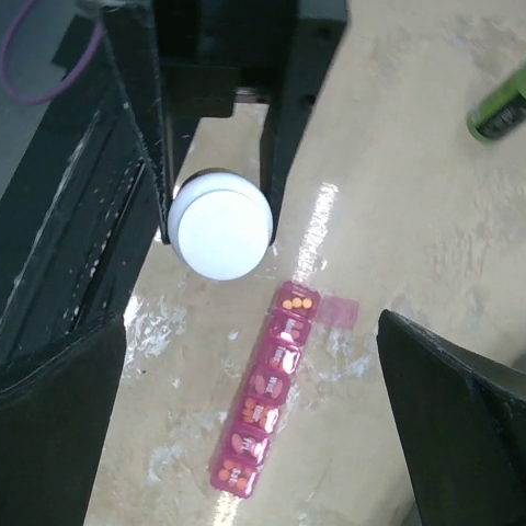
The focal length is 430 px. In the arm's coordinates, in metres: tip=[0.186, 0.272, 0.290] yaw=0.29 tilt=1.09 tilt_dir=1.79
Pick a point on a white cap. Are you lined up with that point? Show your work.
White cap: at (220, 219)
Going straight down, the gripper lands at: (217, 346)
Gap right in the image ≈ -0.010 m
Gap up in the image ≈ 0.045 m
Image right, in the arm's axes = (cos(yaw), sin(yaw)) = (cos(0.29), sin(0.29)) = (0.958, 0.286)
Image up, in the arm's axes = (-sin(yaw), cos(yaw)) = (-0.286, 0.958)
Move = gap right * image right + gap up * image up = -0.010 * (0.958, 0.286) + 0.045 * (-0.286, 0.958) = (-0.022, 0.040) m
Target = tip + move = (0.186, 0.272) + (-0.022, 0.040) = (0.164, 0.312) m
Distance to move = sqrt((-0.022)^2 + 0.040^2) = 0.046 m
Lined up (within 0.02 m)? 0.046 >= 0.02, so no
